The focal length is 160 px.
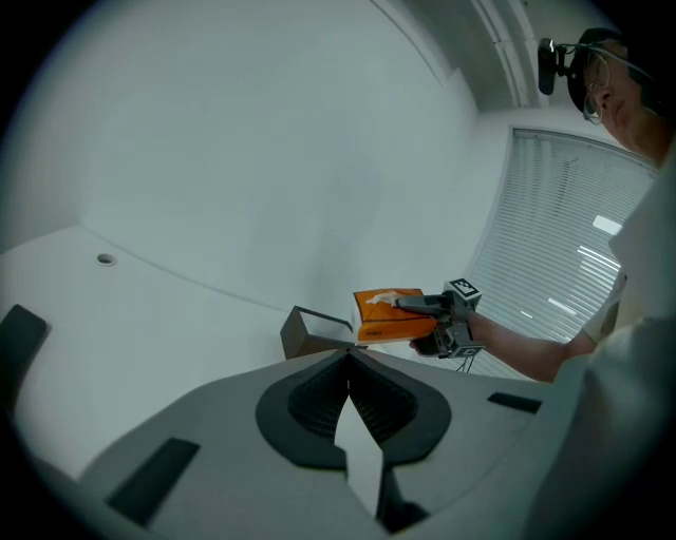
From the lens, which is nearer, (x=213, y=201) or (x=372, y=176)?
(x=213, y=201)

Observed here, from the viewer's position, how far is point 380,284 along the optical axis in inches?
27.08

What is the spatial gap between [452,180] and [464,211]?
173mm

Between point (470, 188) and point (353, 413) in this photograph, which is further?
point (470, 188)

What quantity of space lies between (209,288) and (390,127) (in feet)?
2.789

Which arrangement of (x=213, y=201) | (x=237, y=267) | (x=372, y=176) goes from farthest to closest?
(x=372, y=176)
(x=237, y=267)
(x=213, y=201)

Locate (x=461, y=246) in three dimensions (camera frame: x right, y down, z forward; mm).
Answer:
(585, -119, 675)

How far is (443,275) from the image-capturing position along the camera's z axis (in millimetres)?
716

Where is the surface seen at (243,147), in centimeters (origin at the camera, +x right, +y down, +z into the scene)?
(-25.6, -32.3, 31.7)

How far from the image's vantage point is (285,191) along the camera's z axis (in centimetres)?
41.7

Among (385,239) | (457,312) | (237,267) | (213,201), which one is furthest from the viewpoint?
(385,239)

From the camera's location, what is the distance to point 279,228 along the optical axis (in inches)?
17.69

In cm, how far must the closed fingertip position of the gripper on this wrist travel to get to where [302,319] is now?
33.2

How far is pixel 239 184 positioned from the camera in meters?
0.350

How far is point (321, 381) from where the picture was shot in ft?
0.236

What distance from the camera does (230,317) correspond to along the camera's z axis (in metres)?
0.374

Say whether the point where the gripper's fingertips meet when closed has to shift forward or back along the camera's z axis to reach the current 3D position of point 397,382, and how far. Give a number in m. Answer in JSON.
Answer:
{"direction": "back", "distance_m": 0.047}

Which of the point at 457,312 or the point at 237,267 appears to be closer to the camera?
the point at 457,312

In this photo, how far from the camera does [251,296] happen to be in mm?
485

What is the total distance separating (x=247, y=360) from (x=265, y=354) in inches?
2.01

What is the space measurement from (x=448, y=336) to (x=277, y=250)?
1.610 ft

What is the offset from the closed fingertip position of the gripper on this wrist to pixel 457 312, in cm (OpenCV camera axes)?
(21.6, 2.9, 15.5)

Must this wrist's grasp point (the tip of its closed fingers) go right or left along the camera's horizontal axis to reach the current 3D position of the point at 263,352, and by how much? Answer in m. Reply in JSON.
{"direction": "left", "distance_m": 0.197}

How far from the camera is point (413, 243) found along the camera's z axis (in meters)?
0.678

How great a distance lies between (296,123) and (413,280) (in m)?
0.787

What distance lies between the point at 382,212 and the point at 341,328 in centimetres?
44.8

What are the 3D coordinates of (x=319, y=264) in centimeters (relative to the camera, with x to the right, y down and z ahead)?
(-7.8, -2.2, 55.6)
